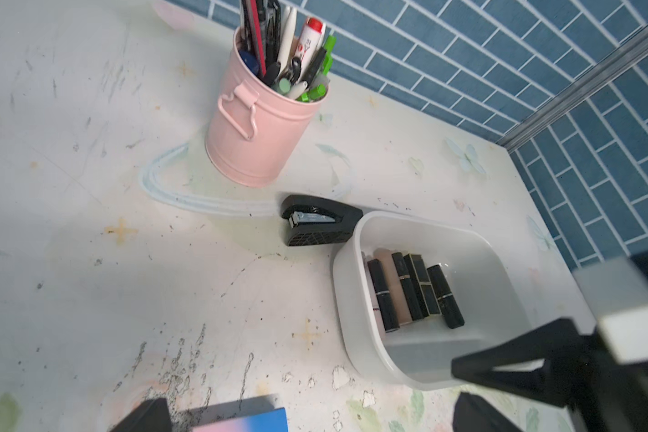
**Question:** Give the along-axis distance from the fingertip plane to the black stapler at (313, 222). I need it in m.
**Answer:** Looks like 0.235 m.

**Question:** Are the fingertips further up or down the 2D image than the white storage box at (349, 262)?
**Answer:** The fingertips are further down in the 2D image.

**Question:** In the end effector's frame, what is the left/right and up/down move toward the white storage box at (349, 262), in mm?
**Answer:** It's 37 mm to the right and 71 mm down in the gripper's frame.

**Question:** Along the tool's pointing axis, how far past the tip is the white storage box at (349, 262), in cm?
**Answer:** 18.4 cm along the approach axis.

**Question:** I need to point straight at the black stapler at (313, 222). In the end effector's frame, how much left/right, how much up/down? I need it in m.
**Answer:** In the tool frame, pointing the fingers straight at the black stapler at (313, 222) calls for a shift of 0.003 m to the right and 0.056 m down.

